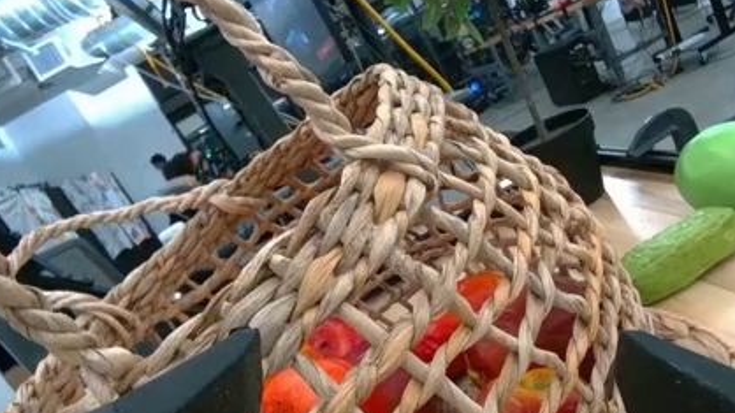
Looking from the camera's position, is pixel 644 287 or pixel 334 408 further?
pixel 644 287

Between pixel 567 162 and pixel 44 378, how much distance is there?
55.9 centimetres

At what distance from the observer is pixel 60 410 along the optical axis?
28.8 centimetres

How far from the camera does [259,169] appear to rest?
1.329ft

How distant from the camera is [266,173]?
0.41 m

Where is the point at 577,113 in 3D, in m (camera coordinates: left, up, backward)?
(-0.266, 0.117, -0.716)

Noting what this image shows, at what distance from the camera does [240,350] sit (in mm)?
92

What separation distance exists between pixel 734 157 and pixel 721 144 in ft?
0.05

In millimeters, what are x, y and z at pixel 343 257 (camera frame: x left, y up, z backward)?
(7, -16, -175)

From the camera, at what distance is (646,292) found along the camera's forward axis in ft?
1.40

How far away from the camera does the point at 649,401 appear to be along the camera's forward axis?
0.300 feet

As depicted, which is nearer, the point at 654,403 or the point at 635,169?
the point at 654,403

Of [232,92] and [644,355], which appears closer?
[644,355]

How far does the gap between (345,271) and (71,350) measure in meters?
0.08

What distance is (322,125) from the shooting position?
19.7 centimetres

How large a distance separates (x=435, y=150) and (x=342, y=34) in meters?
0.96

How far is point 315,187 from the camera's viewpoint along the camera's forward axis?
0.41m
